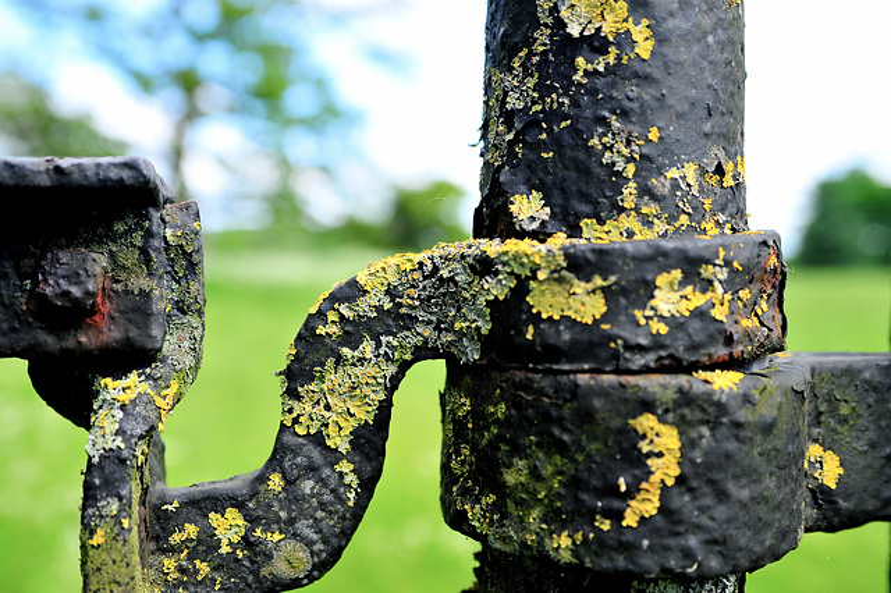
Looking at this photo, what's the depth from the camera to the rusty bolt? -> 6 inches
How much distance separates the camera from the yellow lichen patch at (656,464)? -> 6 inches
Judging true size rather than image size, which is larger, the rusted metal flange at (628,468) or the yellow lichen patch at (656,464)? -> The rusted metal flange
